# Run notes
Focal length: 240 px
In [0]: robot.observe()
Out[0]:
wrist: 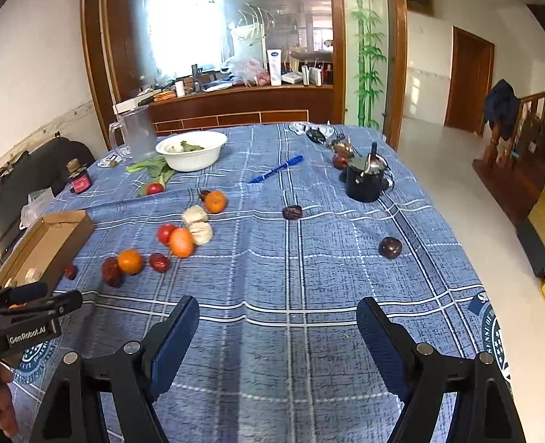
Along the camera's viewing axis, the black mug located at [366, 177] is 31.4 cm out.
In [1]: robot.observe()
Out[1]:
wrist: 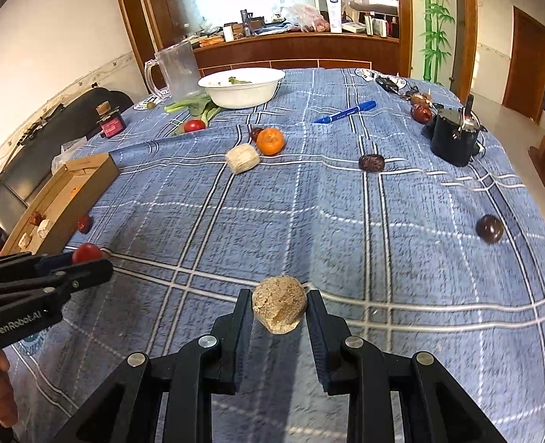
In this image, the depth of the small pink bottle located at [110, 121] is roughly 43.2 cm.
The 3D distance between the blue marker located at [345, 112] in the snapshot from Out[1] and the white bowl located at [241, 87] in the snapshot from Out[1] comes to 16.2 cm.
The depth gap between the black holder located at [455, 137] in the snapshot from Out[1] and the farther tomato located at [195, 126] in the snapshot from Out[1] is 13.2 cm.
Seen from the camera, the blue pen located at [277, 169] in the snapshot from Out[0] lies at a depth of 43.2 cm.
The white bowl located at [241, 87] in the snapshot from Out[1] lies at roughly 32.4 cm from the camera.
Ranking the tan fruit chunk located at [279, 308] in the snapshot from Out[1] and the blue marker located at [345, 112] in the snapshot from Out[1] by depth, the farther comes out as the blue marker.
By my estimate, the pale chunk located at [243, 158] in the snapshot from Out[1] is 24.1 cm from the camera.
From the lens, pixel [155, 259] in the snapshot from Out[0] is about 26.2 cm away.
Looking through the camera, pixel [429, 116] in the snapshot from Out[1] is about 27.4 cm away.
